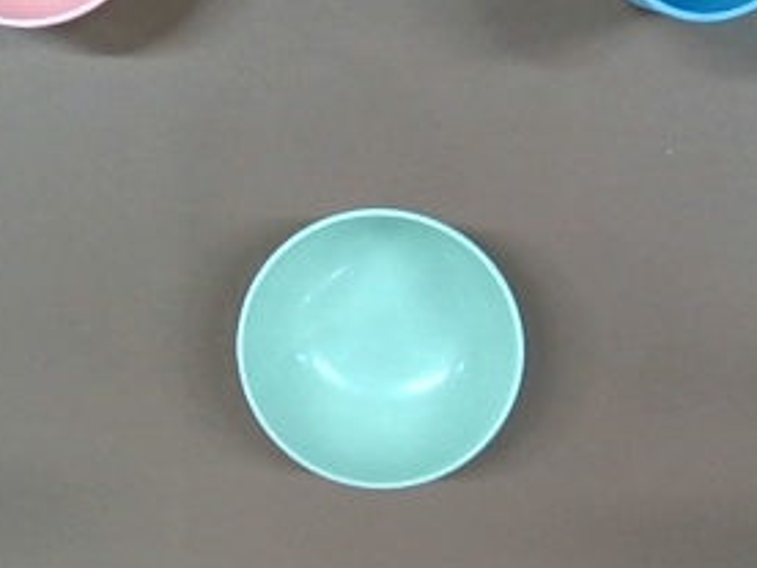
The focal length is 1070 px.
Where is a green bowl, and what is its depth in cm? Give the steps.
Pixel: (377, 341)
Opposite edges: (237, 348), (522, 348)
Apparent span = 522 − 237 = 285 px
Real span ≈ 13.9 cm
Distance from the camera = focal length × real span / apparent span = 1070 × 13.9 / 285 = 52.2 cm
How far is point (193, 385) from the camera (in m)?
0.562
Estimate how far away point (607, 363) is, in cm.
55.9
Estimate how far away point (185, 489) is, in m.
0.577
